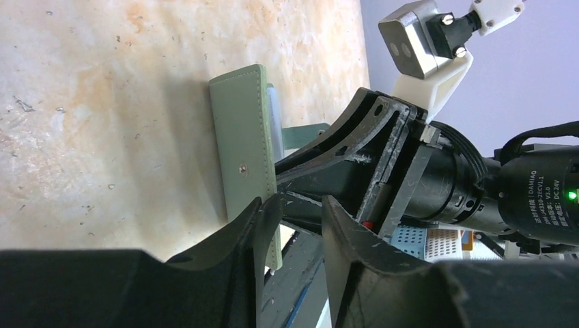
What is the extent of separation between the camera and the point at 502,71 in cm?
56.3

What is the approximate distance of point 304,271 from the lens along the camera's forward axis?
0.320 meters

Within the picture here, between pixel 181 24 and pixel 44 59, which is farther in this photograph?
pixel 181 24

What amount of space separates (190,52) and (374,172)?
0.454ft

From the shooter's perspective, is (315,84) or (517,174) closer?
(517,174)

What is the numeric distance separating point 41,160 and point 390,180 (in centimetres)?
17.7

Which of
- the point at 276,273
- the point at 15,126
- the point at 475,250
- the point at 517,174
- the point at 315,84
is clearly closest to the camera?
the point at 15,126

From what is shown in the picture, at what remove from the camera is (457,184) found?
19.6cm

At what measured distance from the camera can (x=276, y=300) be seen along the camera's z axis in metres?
0.270

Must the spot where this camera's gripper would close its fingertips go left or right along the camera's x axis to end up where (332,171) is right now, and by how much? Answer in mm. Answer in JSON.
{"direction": "right", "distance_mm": 25}

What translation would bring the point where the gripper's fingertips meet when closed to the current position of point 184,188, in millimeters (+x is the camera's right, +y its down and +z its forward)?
(-67, -4, 31)

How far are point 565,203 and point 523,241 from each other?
9.4 centimetres

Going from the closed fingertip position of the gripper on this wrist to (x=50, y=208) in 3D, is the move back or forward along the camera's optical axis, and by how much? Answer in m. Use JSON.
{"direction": "back", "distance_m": 0.030}

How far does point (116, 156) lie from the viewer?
14.3cm

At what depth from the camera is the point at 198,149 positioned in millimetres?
191

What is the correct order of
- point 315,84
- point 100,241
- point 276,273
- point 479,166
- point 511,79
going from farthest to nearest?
point 511,79 > point 315,84 > point 276,273 > point 479,166 > point 100,241

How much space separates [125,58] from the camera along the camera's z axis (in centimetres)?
14.8

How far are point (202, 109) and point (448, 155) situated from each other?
16.8 cm

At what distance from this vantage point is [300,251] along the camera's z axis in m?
0.317

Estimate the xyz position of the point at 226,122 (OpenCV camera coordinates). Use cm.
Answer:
(-3.9, -2.4, 17.0)

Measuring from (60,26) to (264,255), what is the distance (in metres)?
0.132

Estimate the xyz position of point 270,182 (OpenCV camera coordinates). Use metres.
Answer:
(-0.012, 0.009, 0.150)

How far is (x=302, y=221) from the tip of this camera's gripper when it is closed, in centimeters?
5.9

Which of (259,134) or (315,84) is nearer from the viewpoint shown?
(259,134)

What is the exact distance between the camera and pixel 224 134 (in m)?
0.174

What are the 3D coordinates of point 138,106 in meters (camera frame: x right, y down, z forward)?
(-0.082, -0.030, 0.154)

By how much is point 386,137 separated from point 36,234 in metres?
0.174
